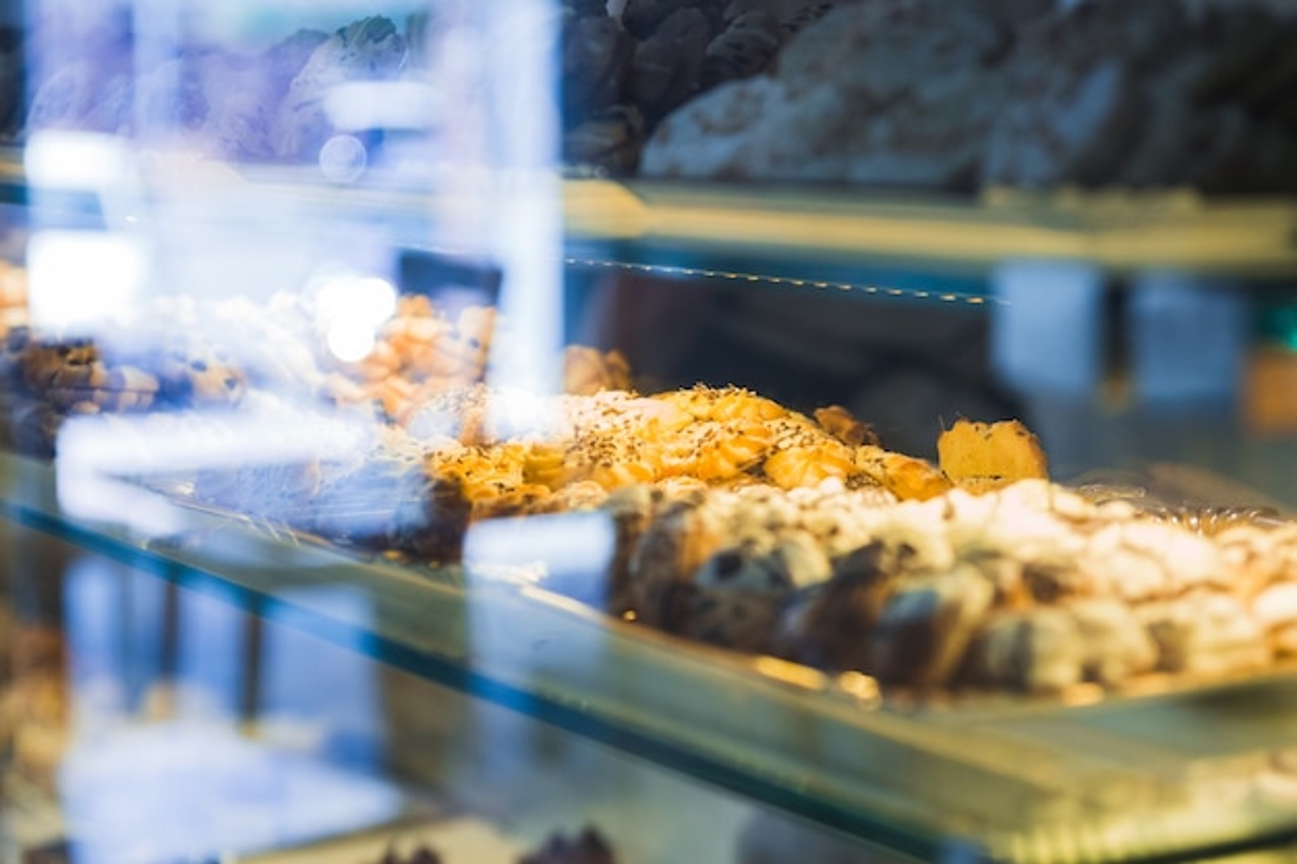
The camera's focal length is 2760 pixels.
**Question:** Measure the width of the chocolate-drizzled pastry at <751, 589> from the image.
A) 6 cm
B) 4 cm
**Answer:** B)

